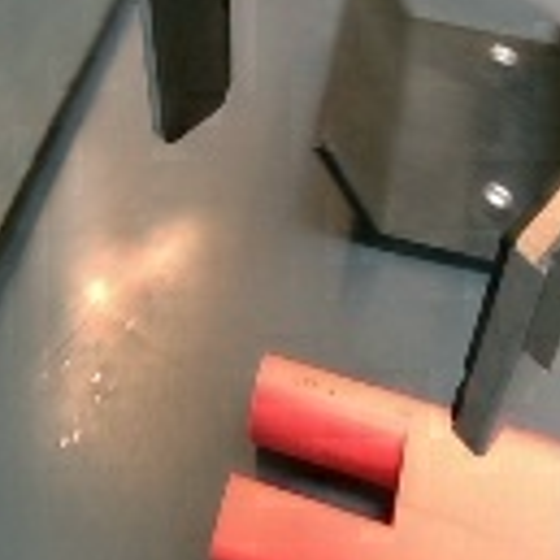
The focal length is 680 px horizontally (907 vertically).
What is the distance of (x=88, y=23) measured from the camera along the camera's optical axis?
338mm

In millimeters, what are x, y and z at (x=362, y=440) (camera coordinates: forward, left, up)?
(214, -26, -39)

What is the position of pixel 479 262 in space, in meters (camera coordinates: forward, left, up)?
(0.276, -0.081, 0.005)

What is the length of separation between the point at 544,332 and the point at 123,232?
0.212m

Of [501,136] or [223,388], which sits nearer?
[223,388]

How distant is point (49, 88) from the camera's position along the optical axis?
1.017ft

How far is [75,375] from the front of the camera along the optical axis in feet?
0.820

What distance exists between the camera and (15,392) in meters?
0.245

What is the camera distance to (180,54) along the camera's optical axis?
0.500 feet

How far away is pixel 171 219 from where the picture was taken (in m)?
0.292

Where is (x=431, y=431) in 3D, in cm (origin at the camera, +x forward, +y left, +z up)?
(21.2, -4.8, -3.6)

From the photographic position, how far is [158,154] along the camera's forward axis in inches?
12.29

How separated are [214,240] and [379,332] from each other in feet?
0.244

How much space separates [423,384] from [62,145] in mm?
180

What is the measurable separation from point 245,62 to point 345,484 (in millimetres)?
182

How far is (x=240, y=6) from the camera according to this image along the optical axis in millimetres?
373

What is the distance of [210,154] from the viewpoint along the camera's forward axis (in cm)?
31.3

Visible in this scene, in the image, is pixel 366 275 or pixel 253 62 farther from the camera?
pixel 253 62

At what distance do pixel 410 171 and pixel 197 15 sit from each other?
16.5 centimetres

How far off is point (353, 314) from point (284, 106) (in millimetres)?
100

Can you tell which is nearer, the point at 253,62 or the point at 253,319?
the point at 253,319

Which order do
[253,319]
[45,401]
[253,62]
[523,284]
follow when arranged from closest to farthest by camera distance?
1. [523,284]
2. [45,401]
3. [253,319]
4. [253,62]

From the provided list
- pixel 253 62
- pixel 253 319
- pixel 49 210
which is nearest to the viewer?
pixel 253 319
